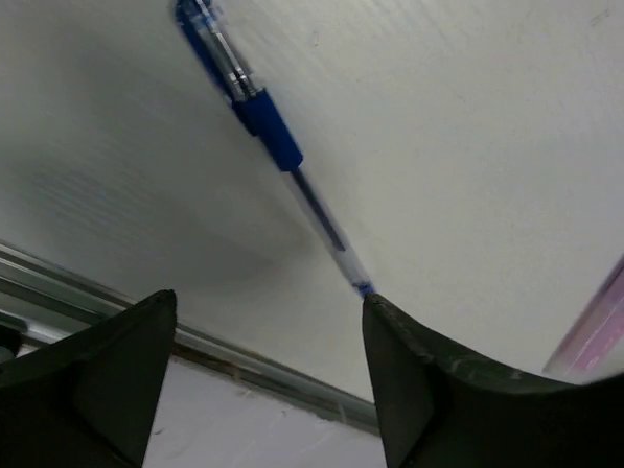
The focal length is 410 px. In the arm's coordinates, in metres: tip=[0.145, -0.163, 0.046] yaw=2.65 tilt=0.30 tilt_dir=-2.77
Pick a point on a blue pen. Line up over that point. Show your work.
Blue pen: at (228, 68)
Spot straight below the gripper: (253, 243)
Gap right in the image ≈ -0.006 m
Gap up in the image ≈ 0.072 m
Image right, in the arm's axes = (cos(yaw), sin(yaw)) = (cos(2.65), sin(2.65)) = (-0.882, 0.472)
Image up, in the arm's axes = (-sin(yaw), cos(yaw)) = (-0.472, -0.882)
Move = gap right × image right + gap up × image up = -0.006 × (-0.882, 0.472) + 0.072 × (-0.472, -0.882) = (-0.029, -0.066) m
New position = tip + move = (0.145, -0.163) + (-0.029, -0.066) = (0.116, -0.229) m
Length of the move = √((-0.029)² + (-0.066)²) = 0.072 m
Lined up to begin with (within 0.02 m)? 0.072 ≥ 0.02, so no
